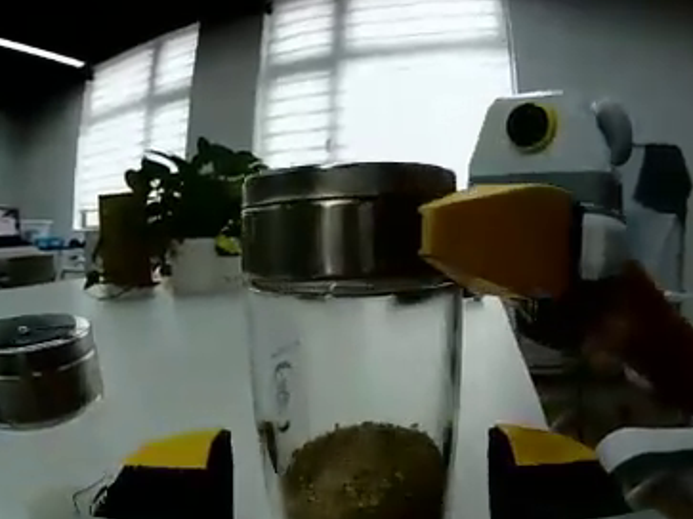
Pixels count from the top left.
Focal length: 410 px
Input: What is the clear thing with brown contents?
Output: It's a glass jar with a metal lid, partly filled with a brown, grainy substance.
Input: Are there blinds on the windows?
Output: Yes, the windows have blinds.
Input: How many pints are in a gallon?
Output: Eight pints
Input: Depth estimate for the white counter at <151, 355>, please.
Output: 0.443 m.
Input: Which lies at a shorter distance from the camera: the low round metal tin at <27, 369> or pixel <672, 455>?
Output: The low round metal tin at <27, 369>.
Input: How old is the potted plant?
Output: I can't tell the plant's age from the photo.
